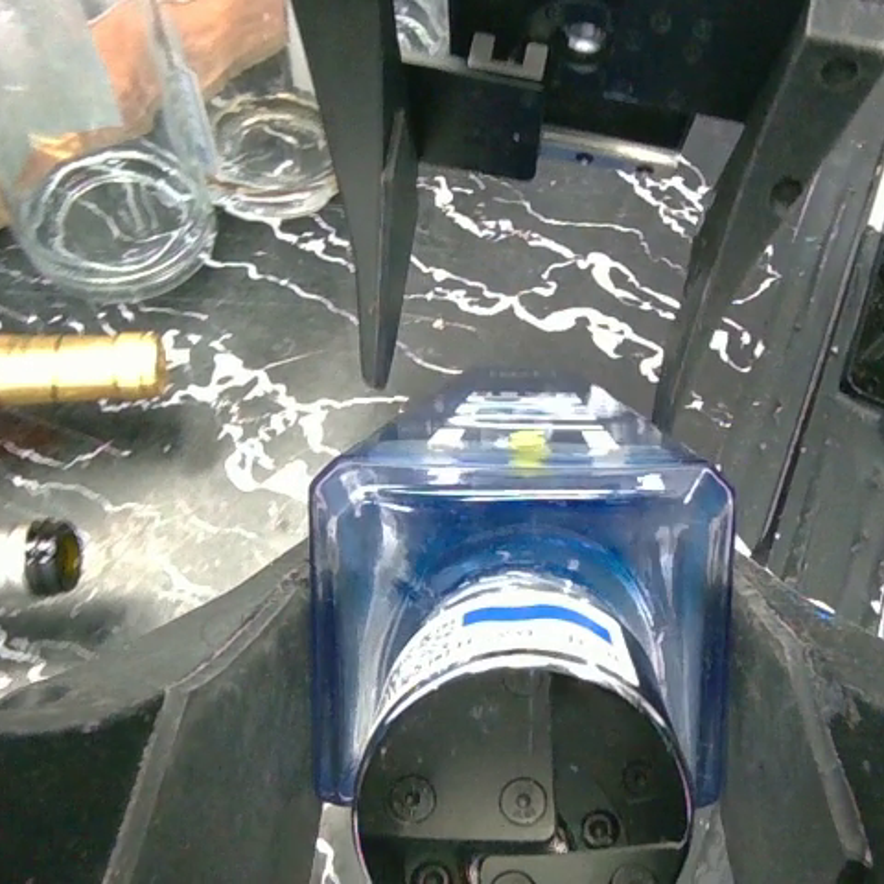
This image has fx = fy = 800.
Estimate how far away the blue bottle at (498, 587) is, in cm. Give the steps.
Physical size: about 6.0 cm
Endpoints: (313, 586), (729, 589)
Size in pixels = sqrt((729 - 313)^2 + (589 - 586)^2) = 416 px
Distance = focal length * physical size / size in pixels = 800 * 6.0 / 416 = 11.5 cm
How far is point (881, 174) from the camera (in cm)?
53.6
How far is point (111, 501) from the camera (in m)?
0.354
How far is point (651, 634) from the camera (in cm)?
11.3
